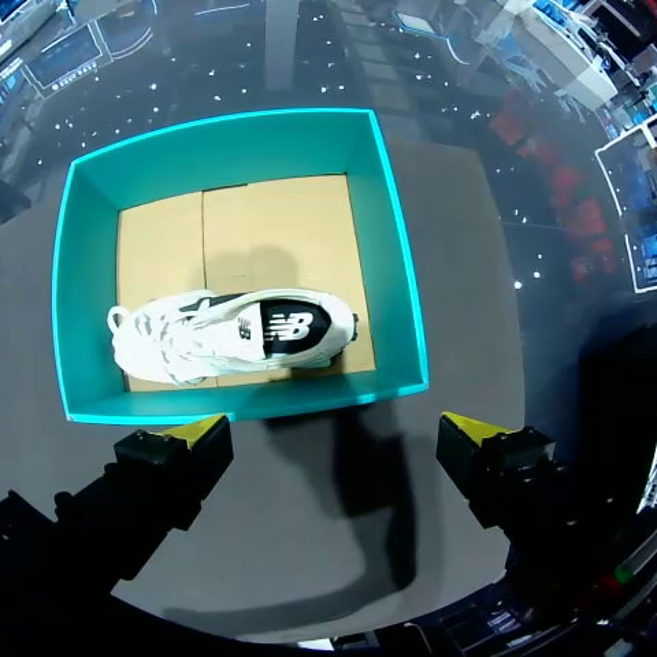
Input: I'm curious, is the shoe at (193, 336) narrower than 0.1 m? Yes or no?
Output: yes
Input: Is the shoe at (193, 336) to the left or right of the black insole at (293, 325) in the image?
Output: left
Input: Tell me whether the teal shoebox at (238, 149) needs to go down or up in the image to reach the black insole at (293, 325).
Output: down
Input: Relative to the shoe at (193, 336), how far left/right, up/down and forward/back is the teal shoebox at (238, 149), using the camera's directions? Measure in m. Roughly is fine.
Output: right: 0.03 m, up: 0.22 m, forward: 0.03 m
